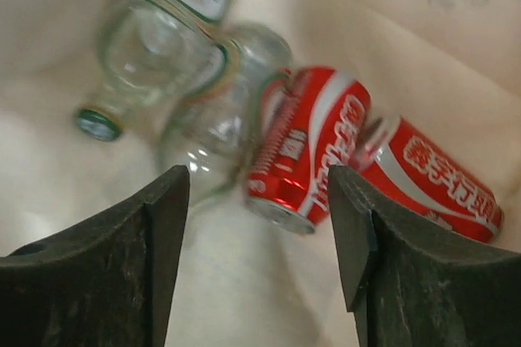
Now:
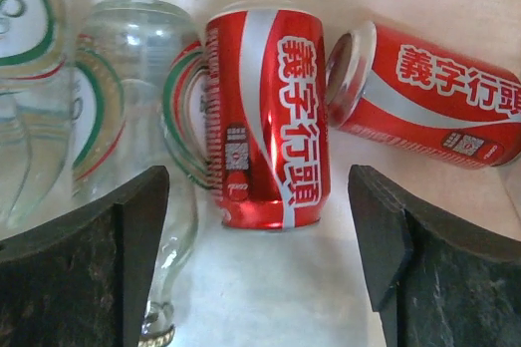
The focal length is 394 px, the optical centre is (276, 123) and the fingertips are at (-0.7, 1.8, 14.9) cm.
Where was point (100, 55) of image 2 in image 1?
[236, 44]
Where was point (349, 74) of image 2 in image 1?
[371, 142]
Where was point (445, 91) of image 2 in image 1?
[434, 179]
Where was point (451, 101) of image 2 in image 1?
[436, 188]
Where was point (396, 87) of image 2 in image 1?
[401, 162]
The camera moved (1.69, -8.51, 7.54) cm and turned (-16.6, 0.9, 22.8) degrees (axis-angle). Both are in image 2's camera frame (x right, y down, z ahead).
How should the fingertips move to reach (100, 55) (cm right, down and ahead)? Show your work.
Same point in image 1: (236, 44)
Lens distortion: small
Without the rotation = (236, 44) rotated by (16.6, -0.9, -22.8) degrees = (171, -56)
Disparity in y = -56 - 55 = -111 px
Pixels from centre = -56 - 123 = -179 px
Depth = (focal length * move down - pixels from centre * move ahead) / disparity = (394 * (-8.51) - (-179) * 7.54) / (-111) = (-3352.94 - (-1349.66)) / (-111) = -2003.28 / (-111) = 18.0 cm
Right of the camera ≈ -8.2 cm
Down from the camera ≈ -3.1 cm
Offset = (right, down, depth) - fingertips = (-8.2, -3.1, 18.0) - (-0.7, 1.8, 14.9) = (-7.5, -4.9, 3.1) cm
Is that point where the fingertips would close? no
